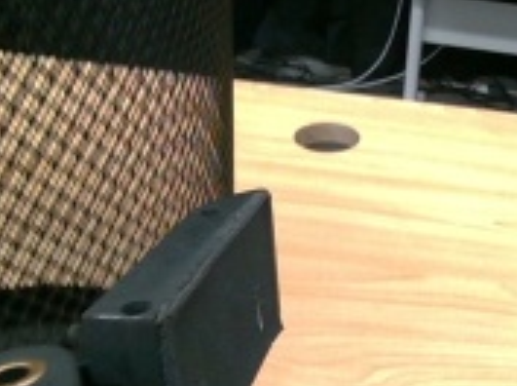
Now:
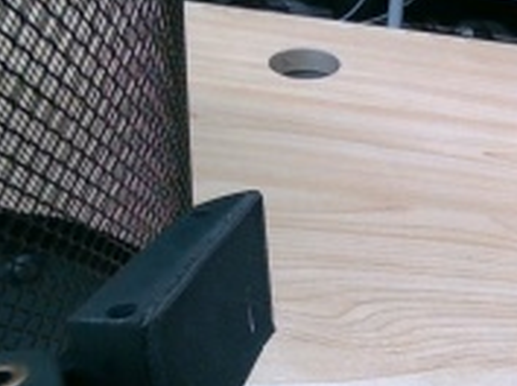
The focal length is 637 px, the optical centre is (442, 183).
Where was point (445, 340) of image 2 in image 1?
out of view
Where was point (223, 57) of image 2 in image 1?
[251, 132]
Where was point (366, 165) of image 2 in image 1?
[384, 235]
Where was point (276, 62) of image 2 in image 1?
[300, 136]
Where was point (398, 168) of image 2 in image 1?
[414, 237]
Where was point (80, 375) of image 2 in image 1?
on the gripper
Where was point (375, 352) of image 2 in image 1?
out of view
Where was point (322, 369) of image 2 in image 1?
out of view
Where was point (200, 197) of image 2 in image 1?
hidden
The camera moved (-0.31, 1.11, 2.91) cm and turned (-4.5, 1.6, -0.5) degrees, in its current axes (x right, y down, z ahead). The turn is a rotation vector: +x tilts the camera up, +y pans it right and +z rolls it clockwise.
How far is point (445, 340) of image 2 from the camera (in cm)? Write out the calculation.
In image 1: out of view, so can't triangulate
Estimated depth ~ 25.9 cm
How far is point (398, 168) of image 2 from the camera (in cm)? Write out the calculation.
In image 1: (414, 237)
Lens distortion: small
With the camera's turn undone = (414, 237) rotated by (4.5, -1.6, 0.5) degrees = (396, 187)
Disparity in y = 187 - 168 = 19 px
Pixels from centre = 187 - 183 = 4 px
Depth = (focal length * move down - pixels from centre * move ahead) / disparity = (637 * 1.11 - 4 * 2.91) / 19 = (707.07 - 11.64) / 19 = 695.43 / 19 = 36.6 cm
